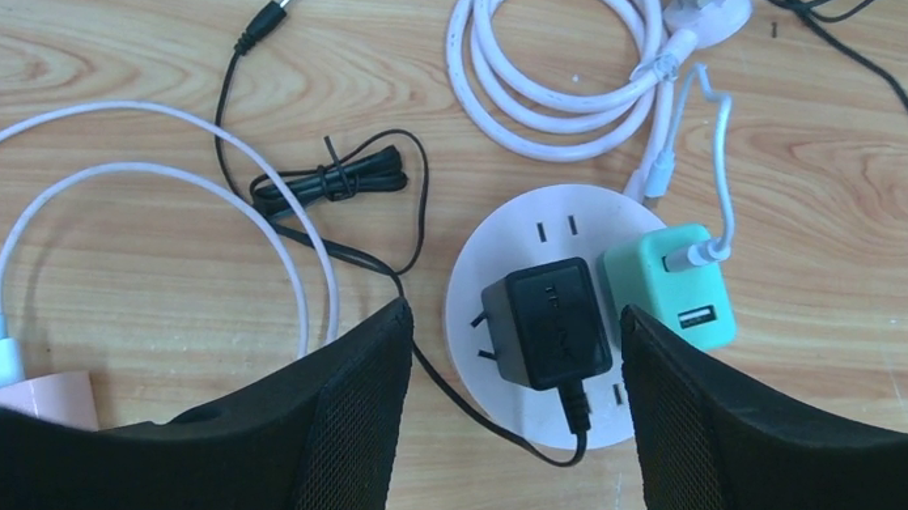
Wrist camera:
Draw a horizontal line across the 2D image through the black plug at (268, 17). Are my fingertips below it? Yes.
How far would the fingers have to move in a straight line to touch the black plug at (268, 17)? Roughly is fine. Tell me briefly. The black plug at (268, 17) lies roughly 18 centimeters from the fingertips.
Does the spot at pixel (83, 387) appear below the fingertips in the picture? Yes.
